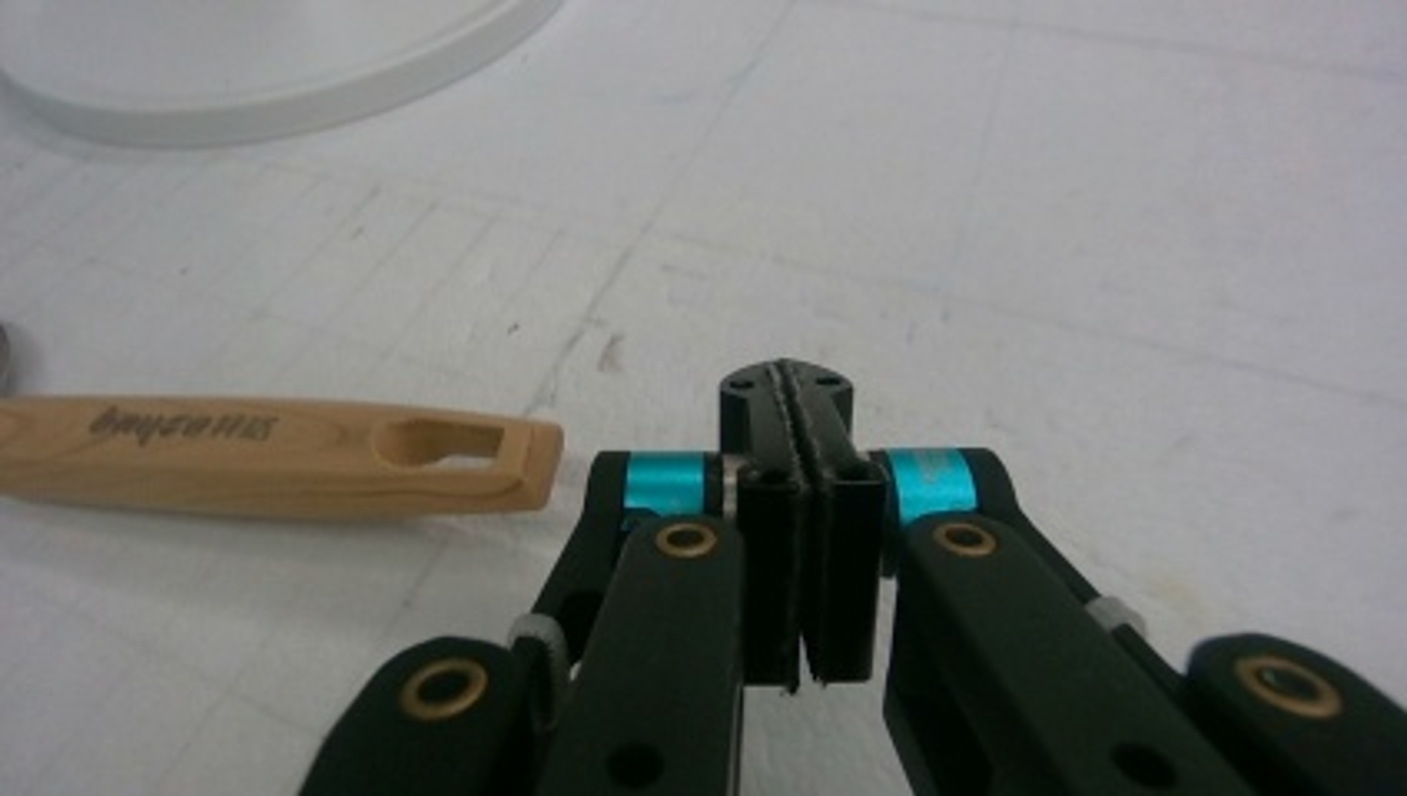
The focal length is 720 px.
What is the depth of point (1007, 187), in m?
0.18
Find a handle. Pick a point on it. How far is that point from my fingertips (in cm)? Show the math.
Where the fingertips would meet: at (759, 452), depth ≈ 11.2 cm
Handle: at (283, 452), depth ≈ 12.5 cm
Forward = object depth - fingertip depth = 12.5 - 11.2 = 1.3 cm
Right of the fingertips ≈ -8.2 cm
Down from the fingertips ≈ 0.1 cm
Total distance = √(forward² + right² + down²) = √(1.3² + (-8.2)² + 0.1²) = 8.3 cm
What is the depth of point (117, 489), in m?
0.13
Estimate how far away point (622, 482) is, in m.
0.08
